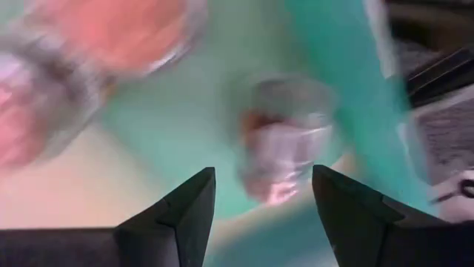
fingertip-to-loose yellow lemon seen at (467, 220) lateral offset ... No loose yellow lemon in view
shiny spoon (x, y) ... No shiny spoon in this image
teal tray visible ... Yes
